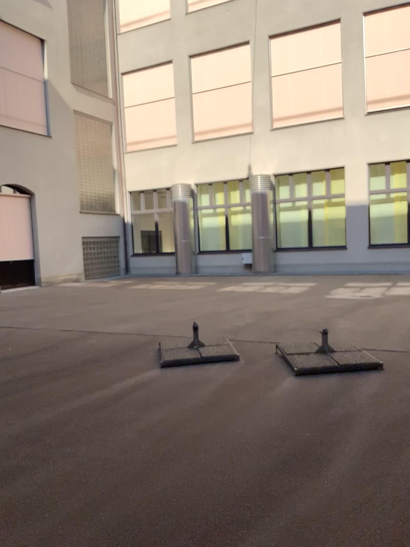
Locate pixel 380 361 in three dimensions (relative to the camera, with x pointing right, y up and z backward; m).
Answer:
(1.75, -0.90, -4.64)

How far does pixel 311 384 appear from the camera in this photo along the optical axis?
4.17m

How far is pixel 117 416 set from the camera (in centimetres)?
371

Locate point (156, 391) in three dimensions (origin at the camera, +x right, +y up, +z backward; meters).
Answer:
(-0.46, -1.10, -4.27)

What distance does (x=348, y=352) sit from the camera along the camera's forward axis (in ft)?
16.1

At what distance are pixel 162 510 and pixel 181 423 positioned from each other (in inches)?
43.1

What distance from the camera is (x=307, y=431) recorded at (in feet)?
10.7

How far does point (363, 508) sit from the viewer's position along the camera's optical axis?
7.70 feet

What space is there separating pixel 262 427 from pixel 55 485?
4.75 feet

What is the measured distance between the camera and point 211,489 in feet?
8.50

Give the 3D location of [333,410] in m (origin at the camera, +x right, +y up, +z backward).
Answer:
(0.99, -1.08, -3.59)

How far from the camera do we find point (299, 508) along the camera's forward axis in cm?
237

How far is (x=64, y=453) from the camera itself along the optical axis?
312cm

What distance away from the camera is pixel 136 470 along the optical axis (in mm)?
2850

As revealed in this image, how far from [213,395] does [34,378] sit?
2.04 metres
